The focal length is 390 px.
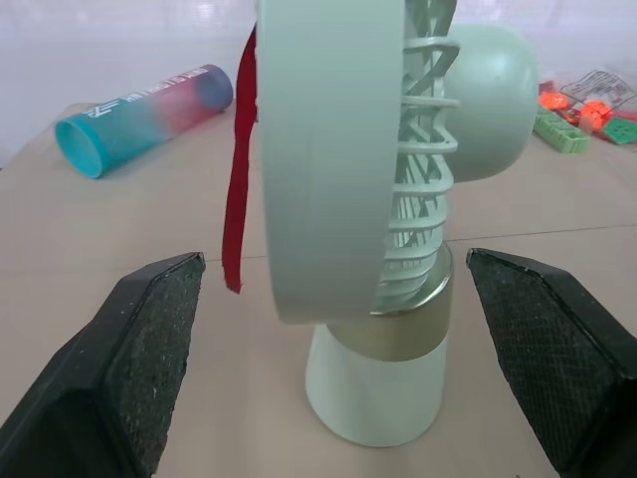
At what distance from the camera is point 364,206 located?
0.231ft

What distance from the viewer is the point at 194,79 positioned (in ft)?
1.635

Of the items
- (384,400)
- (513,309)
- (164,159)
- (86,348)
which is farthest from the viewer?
(164,159)

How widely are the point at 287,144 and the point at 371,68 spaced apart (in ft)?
0.060

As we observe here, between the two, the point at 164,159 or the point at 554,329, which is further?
the point at 164,159

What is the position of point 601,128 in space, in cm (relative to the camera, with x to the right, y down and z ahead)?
(36.7, -14.3, 49.6)

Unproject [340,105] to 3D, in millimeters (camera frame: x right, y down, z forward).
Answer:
(4, -22, 62)

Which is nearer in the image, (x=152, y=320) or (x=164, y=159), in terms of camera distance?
(x=152, y=320)

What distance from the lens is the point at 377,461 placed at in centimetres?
19.2

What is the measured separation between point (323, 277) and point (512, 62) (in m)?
0.083

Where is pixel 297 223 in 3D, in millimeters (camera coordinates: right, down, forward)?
(-4, -3, 72)

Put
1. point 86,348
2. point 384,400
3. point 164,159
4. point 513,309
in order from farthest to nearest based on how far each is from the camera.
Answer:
point 164,159
point 384,400
point 513,309
point 86,348

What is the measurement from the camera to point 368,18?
61 mm

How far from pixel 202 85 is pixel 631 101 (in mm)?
574

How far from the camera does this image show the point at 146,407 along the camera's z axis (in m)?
0.066

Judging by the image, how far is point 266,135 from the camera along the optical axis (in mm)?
67

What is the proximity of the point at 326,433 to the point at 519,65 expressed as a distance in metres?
0.185

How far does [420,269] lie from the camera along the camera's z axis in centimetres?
12.3

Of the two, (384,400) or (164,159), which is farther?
(164,159)

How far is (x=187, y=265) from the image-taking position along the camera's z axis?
0.091 meters

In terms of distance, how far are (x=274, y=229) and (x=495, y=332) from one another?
0.057m

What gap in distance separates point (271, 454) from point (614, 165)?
487mm

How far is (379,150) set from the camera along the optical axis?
64mm
